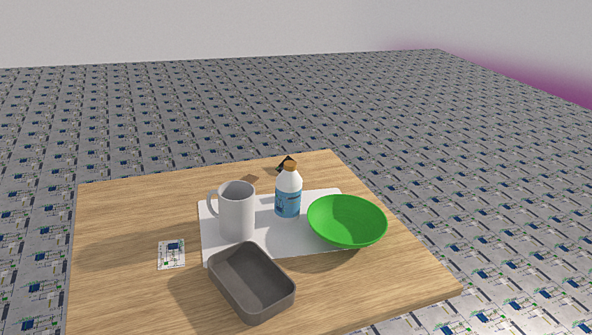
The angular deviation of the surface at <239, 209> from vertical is 0 degrees.
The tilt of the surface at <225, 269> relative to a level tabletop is 0 degrees.
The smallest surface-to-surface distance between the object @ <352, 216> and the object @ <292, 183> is 2.4 centimeters.
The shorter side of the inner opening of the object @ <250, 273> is 10.7 centimeters.
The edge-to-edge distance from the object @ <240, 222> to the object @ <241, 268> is 3.2 centimeters.
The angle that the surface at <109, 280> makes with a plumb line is 90 degrees.
